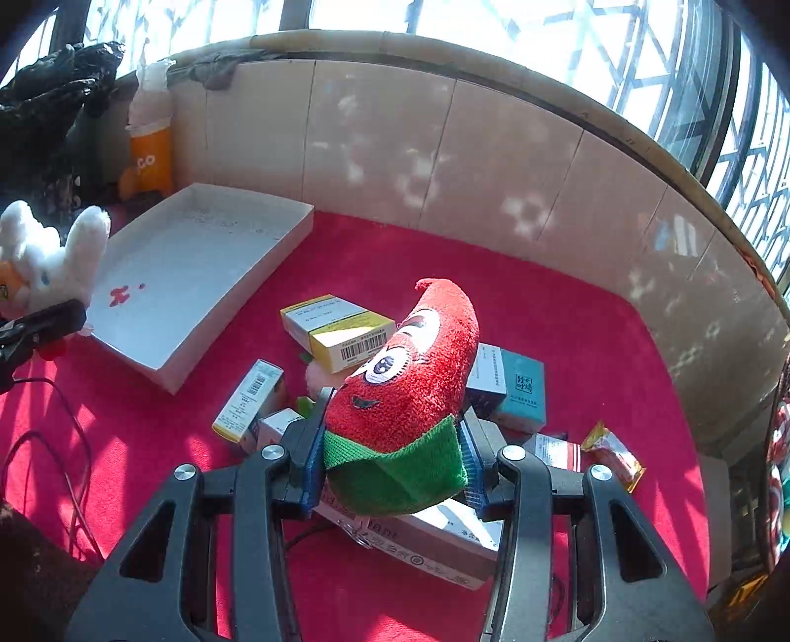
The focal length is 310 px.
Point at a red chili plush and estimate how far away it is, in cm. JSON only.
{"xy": [410, 390], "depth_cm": 9.3}
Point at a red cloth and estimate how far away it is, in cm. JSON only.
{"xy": [592, 356], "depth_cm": 33.6}
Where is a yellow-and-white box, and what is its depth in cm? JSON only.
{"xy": [341, 331], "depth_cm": 21.2}
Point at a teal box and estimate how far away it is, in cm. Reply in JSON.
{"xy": [519, 390], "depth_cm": 24.8}
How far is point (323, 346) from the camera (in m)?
0.199
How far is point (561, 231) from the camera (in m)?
0.426
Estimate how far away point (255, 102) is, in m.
0.344
